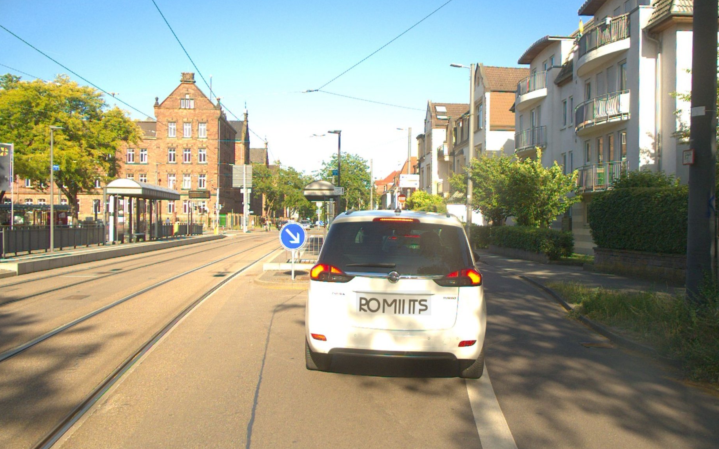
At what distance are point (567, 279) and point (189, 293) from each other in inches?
381

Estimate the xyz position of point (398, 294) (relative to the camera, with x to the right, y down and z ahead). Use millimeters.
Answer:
(358, 620, 5852)

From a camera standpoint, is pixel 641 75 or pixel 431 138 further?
pixel 431 138

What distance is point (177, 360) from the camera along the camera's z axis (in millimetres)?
6980

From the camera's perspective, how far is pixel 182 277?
56.4 ft

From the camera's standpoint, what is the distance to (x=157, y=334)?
8745 millimetres

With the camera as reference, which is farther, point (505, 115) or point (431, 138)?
point (431, 138)

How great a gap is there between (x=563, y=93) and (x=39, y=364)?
105 ft

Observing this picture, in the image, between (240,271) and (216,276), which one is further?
(240,271)

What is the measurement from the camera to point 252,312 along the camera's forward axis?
10.7 meters

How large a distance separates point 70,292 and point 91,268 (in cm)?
684

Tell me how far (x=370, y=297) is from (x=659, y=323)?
4.57 m

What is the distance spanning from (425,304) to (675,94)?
1865cm

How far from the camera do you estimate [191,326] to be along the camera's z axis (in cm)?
920

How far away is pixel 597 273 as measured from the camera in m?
17.6

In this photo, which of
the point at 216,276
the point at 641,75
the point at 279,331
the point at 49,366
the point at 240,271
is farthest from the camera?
the point at 641,75

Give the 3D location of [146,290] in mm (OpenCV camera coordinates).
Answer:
(-4672, 1390, 13996)

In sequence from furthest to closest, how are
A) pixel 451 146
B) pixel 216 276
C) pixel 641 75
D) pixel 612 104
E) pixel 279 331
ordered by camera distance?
pixel 451 146 > pixel 612 104 > pixel 641 75 > pixel 216 276 > pixel 279 331

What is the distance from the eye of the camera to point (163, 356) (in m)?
7.22

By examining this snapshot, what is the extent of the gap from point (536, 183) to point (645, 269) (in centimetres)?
1208

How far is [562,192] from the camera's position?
2780 cm

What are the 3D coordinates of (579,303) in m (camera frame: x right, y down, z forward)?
(3.96, 1.37, 11.37)

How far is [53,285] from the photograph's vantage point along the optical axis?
591 inches
